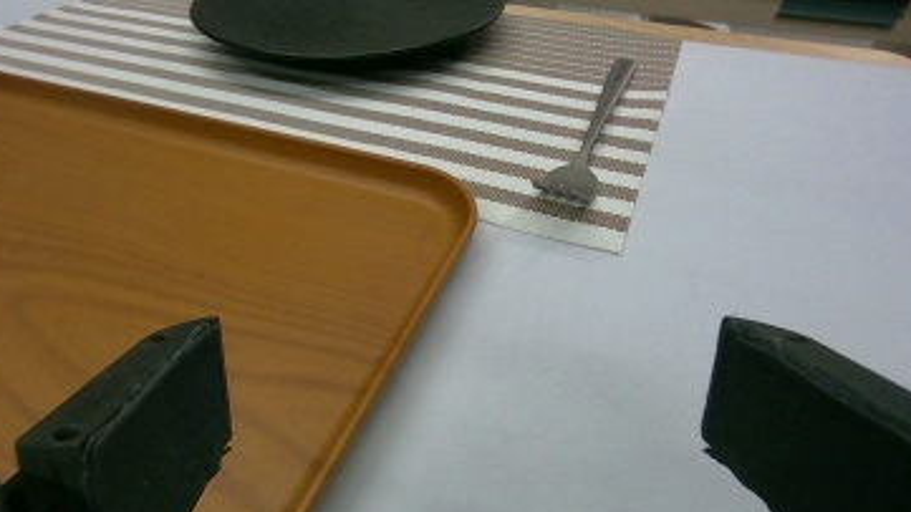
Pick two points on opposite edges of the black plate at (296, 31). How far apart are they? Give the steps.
Real size ≈ 16.4 cm
Edge pixels: (203, 30), (473, 30)
Size in pixels = 473 − 203 = 270 px
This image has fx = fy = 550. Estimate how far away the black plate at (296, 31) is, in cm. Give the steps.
Distance = focal length × real size ÷ size in pixels = 550 × 16.4 ÷ 270 = 33.4 cm
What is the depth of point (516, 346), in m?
0.181
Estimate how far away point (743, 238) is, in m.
0.220
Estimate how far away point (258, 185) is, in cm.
24.2
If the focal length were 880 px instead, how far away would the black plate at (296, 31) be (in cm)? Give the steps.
Distance = focal length × real size ÷ size in pixels = 880 × 16.4 ÷ 270 = 53.5 cm
